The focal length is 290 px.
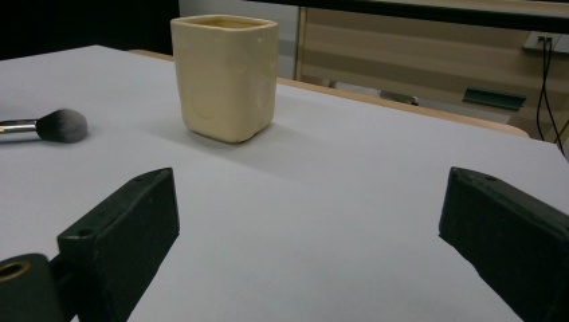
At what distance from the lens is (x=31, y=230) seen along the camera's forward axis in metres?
0.187

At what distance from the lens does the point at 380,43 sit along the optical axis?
1328 millimetres

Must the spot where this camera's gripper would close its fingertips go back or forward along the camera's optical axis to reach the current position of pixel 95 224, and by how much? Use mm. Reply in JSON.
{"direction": "back", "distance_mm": 52}

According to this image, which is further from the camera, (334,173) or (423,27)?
(423,27)

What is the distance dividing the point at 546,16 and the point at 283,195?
112.5 cm

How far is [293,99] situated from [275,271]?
0.288 m

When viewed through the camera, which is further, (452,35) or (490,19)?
(452,35)

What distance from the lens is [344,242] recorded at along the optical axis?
0.194 metres

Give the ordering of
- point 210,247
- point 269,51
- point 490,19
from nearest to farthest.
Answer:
1. point 210,247
2. point 269,51
3. point 490,19

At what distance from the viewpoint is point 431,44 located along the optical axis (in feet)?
4.060

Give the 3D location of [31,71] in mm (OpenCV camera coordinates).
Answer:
(-394, -139, 452)

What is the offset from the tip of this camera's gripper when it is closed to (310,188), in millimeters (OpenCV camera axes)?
(13, 17, 130)

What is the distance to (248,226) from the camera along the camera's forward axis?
7.95 inches

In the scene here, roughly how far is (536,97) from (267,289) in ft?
4.744

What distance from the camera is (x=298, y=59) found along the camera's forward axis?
1.518m

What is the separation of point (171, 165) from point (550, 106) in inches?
57.48

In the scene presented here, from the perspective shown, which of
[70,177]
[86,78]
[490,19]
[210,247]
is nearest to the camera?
[210,247]

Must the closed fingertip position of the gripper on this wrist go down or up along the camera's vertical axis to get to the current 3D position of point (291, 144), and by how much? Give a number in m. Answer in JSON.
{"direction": "up", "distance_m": 0.024}

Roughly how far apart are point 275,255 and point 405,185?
0.138 m

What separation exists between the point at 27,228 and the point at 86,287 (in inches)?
7.14

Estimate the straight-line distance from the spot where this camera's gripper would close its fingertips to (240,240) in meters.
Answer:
0.098

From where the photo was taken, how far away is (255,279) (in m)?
0.166

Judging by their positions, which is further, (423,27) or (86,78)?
(423,27)

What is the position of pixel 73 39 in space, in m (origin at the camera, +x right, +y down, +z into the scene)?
(-0.940, -0.540, 1.290)

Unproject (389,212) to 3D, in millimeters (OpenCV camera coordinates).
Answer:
(81, 40, 222)

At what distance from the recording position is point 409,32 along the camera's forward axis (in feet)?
4.111

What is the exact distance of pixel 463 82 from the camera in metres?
1.249
